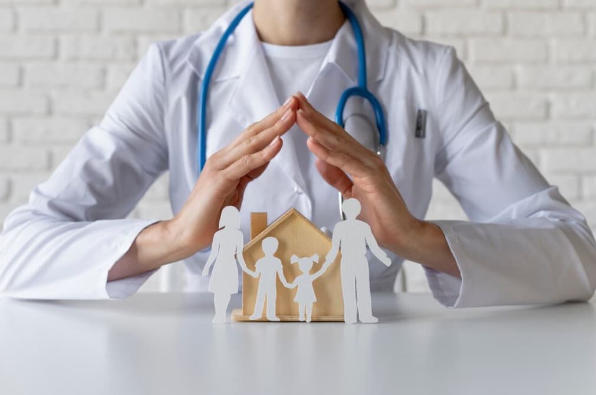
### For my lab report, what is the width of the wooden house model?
Somewhere near 11.3 cm.

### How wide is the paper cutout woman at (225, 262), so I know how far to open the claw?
Close to 4.5 cm.

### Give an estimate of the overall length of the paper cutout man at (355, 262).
I'd say 11.3 cm.

